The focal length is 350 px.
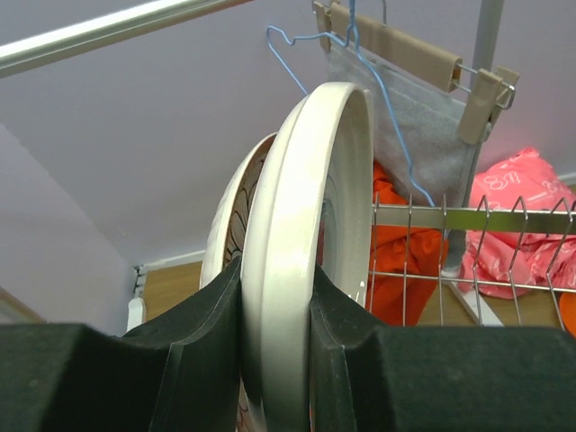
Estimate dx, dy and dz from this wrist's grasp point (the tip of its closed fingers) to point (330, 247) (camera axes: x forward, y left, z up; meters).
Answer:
(0.091, -0.034, 0.000)

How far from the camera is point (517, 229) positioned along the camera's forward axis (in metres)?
0.317

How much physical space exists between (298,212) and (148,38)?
1.724 feet

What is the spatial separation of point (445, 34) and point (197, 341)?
0.641m

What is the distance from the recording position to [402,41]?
312mm

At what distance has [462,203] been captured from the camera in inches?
13.50

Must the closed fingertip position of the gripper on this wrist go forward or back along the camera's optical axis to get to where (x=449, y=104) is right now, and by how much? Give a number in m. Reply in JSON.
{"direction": "forward", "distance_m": 0.146}

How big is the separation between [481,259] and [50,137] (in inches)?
31.06

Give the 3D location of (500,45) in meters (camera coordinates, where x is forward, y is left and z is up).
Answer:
(0.577, -0.349, 0.290)

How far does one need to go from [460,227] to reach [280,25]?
388 millimetres

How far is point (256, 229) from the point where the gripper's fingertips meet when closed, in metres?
0.045

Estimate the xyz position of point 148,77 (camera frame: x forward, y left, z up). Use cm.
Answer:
(54.5, 22.0, 22.2)

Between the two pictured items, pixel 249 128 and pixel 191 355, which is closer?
pixel 191 355

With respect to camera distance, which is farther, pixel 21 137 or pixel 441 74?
pixel 21 137

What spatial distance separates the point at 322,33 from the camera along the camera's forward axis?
399 millimetres

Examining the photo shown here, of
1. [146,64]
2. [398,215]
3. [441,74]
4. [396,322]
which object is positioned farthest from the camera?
[146,64]

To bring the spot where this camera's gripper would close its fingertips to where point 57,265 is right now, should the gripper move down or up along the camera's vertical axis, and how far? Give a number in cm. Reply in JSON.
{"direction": "down", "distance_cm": 5.9}

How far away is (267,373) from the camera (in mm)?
98

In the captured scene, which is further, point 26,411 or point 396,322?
point 396,322

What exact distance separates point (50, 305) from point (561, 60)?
0.962 m

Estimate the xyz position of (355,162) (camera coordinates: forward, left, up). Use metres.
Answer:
(0.229, -0.043, 0.038)

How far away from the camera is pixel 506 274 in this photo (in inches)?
23.86

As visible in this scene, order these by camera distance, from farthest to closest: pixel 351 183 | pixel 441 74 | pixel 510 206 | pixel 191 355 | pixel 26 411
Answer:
pixel 510 206 → pixel 441 74 → pixel 351 183 → pixel 191 355 → pixel 26 411

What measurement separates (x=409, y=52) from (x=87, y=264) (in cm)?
67.6

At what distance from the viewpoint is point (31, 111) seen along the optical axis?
55.8 cm

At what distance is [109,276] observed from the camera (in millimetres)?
752

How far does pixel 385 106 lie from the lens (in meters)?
0.367
